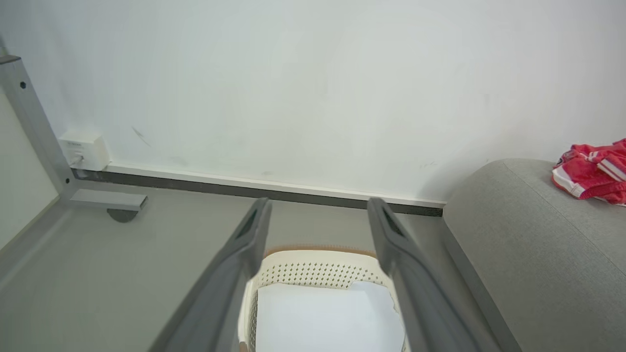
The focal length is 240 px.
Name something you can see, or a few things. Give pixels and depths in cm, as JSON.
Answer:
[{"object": "basket", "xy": [317, 266], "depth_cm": 51.9}]

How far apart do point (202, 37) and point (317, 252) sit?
0.527 m

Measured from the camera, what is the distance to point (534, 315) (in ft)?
1.418

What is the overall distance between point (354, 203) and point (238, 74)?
53.2 cm

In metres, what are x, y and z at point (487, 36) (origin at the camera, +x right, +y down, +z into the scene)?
(0.408, -0.351, 0.538)

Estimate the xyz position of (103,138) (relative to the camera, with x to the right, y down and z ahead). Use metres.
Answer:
(-0.577, -0.135, 0.637)

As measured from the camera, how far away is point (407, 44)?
1.778 ft

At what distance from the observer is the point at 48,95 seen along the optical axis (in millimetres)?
557

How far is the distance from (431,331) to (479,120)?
2.591 feet

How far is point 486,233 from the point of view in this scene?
22.19 inches

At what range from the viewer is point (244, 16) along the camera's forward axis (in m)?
0.493

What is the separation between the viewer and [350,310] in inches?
19.66

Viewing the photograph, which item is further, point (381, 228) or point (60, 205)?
point (60, 205)

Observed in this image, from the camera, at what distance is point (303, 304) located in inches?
19.09

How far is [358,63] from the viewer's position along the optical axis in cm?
56.2

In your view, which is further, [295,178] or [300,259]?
[295,178]

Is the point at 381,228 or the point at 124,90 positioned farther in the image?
the point at 124,90

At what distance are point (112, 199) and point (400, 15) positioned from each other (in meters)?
0.802
